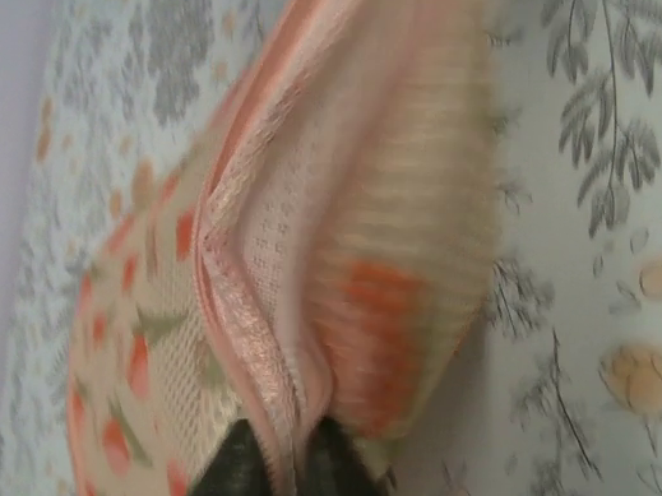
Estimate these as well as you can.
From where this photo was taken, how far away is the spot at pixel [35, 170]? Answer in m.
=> About 0.541 m from the camera.
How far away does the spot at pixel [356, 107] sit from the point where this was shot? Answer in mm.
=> Estimated at 115 mm.
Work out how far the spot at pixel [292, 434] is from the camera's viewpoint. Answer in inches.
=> I'd say 3.2 in.
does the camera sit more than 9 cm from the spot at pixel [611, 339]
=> yep
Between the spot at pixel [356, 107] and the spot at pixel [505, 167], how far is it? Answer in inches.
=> ~3.5 in
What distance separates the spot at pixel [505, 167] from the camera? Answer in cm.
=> 18.7 cm, roughly.
